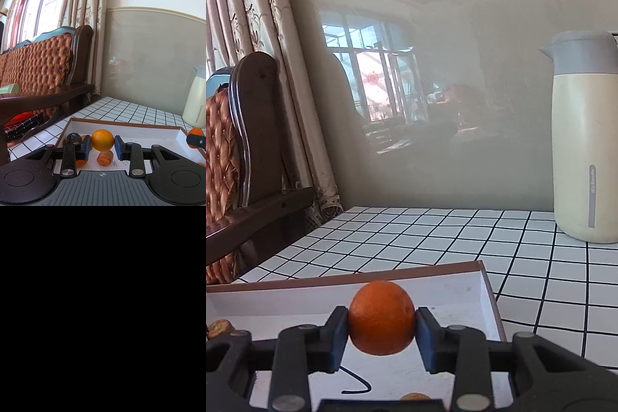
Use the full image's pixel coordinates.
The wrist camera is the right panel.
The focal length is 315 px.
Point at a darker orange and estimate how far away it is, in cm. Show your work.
Location: (381, 318)
Opposite edges: (379, 281), (383, 356)
Apparent size = √((383 - 379)² + (356 - 281)²) = 75 px
Physical size ≈ 3.2 cm
Depth = focal length · physical size / apparent size = 315 · 3.2 / 75 = 13.4 cm
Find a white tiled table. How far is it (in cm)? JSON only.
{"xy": [600, 291], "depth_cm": 25.8}
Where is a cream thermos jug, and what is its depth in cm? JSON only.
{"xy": [596, 139], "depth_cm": 28.8}
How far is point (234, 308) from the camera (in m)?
0.34
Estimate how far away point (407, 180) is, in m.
0.62
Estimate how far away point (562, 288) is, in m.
0.28
